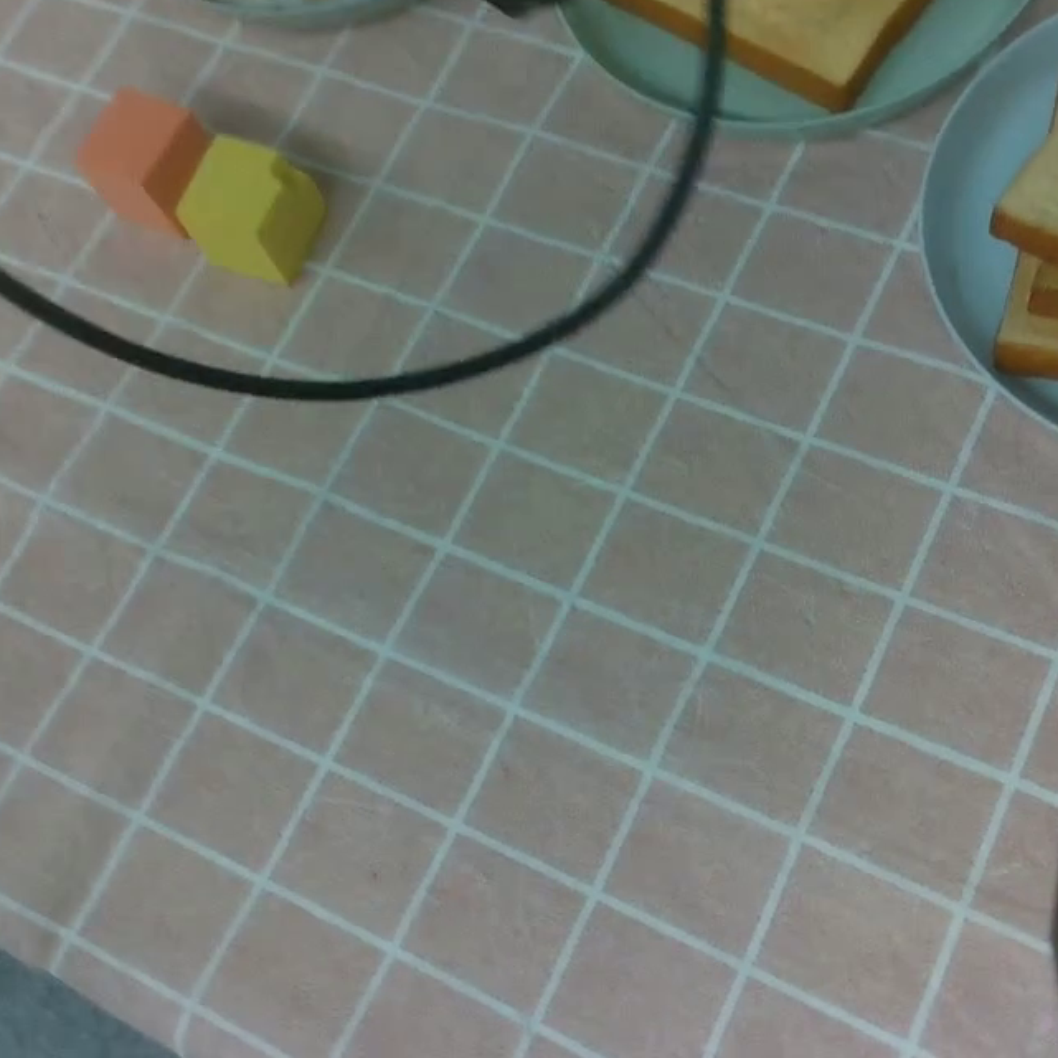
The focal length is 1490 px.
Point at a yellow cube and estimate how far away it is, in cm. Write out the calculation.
Location: (250, 210)
Opposite edges: (189, 180), (312, 241)
Span in pixels = √((312 − 189)² + (241 − 180)²) = 137 px
Physical span ≈ 4.7 cm
Depth = focal length × physical span ÷ span in pixels = 1490 × 4.7 ÷ 137 = 51.1 cm
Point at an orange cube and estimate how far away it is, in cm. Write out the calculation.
Location: (139, 155)
Opposite edges: (123, 218), (164, 102)
Span in pixels = √((164 − 123)² + (218 − 102)²) = 123 px
Physical span ≈ 4.7 cm
Depth = focal length × physical span ÷ span in pixels = 1490 × 4.7 ÷ 123 = 56.9 cm
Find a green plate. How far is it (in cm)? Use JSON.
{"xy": [646, 56], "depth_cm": 55.8}
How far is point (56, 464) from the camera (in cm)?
52.9
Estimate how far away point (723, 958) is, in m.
0.422
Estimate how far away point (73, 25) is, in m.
0.618
